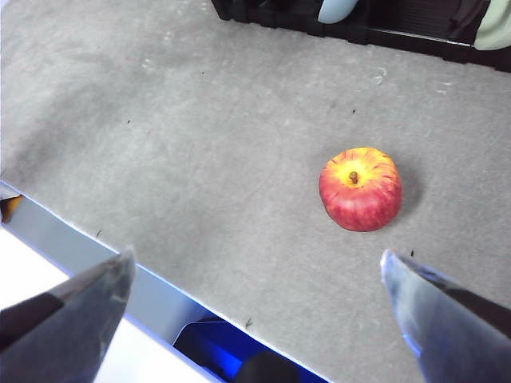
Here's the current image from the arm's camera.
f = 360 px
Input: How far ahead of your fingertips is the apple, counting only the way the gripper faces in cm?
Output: Roughly 16.2cm
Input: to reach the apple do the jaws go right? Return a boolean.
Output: True
